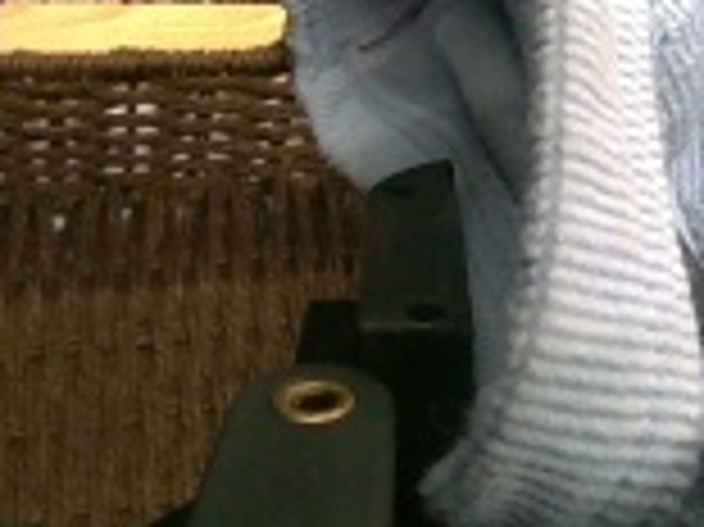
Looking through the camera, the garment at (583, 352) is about 7 centimetres away.
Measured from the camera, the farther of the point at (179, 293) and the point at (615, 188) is the point at (179, 293).
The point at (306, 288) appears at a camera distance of 33 centimetres.
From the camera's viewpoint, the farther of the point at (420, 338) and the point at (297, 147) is the point at (297, 147).
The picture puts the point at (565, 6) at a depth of 8 centimetres.
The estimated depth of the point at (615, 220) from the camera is 7 centimetres.
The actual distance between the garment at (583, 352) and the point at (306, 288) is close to 26 centimetres.
